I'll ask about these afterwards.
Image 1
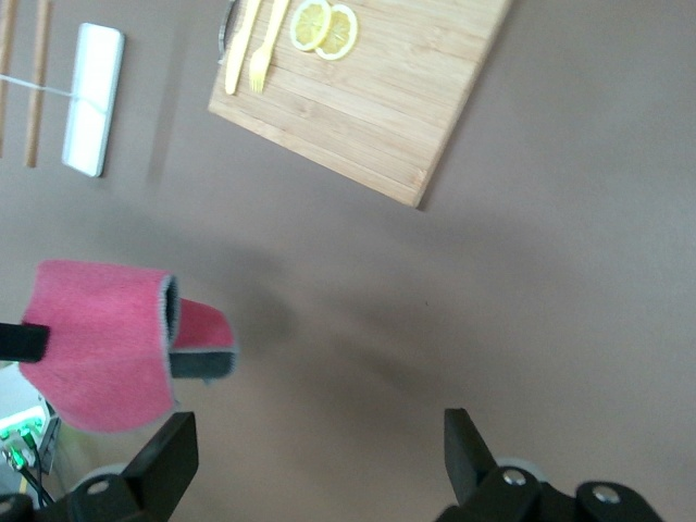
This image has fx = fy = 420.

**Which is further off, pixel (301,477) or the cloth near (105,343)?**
Probably pixel (301,477).

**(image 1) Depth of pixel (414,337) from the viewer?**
The depth is 18.5 in.

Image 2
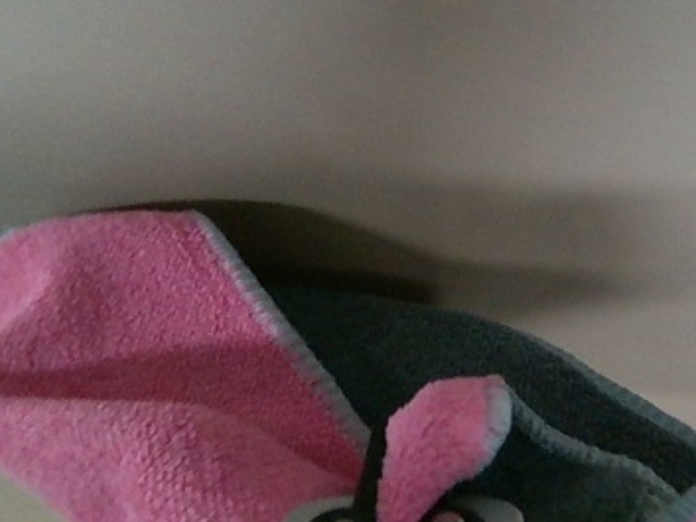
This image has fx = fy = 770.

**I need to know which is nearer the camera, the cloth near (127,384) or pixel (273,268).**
Going with the cloth near (127,384).

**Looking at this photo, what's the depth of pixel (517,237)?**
8.7 in, roughly.

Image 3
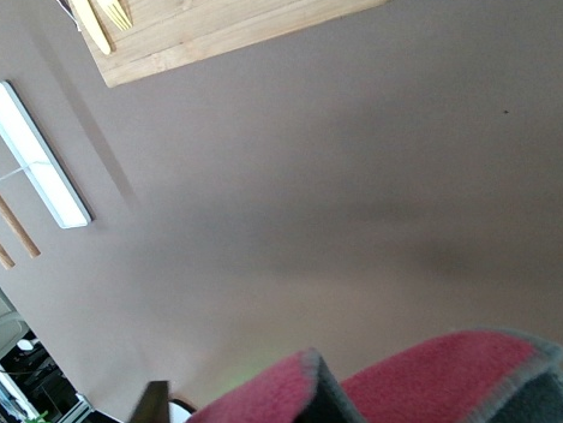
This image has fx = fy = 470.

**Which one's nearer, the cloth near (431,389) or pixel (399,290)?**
Pretty sure it's the cloth near (431,389).

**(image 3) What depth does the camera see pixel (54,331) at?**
Depth: 45.8 in.

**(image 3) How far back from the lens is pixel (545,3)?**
Roughly 11.0 in from the viewpoint.

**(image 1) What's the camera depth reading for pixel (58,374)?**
13.1 in or so.

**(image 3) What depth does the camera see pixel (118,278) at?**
Estimated at 30.7 in.

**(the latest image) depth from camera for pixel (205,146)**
19.4 in from the camera.

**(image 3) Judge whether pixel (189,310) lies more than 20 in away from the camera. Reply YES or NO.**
YES.

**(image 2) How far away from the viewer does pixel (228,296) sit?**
It's about 7.8 in away.

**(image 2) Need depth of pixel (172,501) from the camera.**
Depth: 6.4 in.

